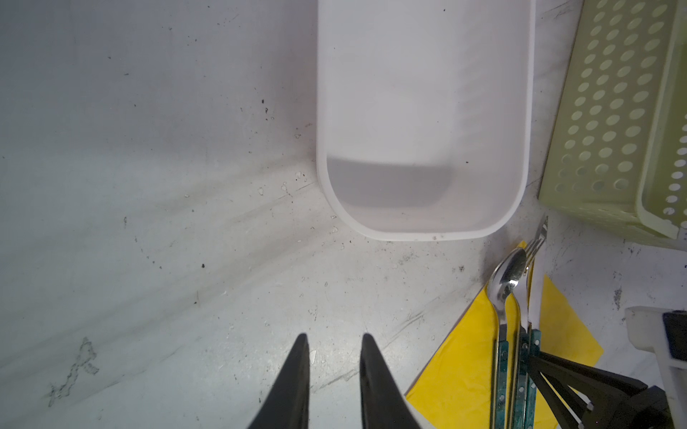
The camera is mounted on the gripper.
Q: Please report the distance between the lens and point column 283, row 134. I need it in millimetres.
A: 200
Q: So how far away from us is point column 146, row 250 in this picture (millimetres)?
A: 179
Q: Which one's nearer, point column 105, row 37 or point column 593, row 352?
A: point column 105, row 37
